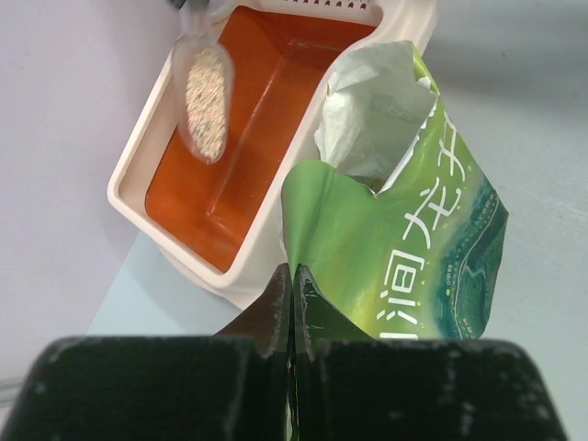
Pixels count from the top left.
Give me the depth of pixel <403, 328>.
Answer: Somewhere near 8.4 in.
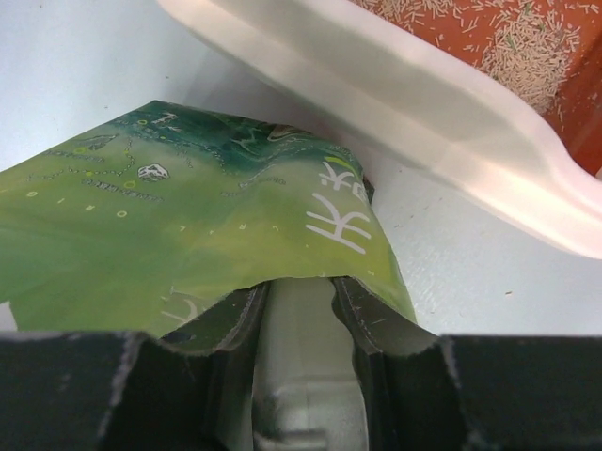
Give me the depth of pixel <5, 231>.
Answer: Somewhere near 5.4 in.
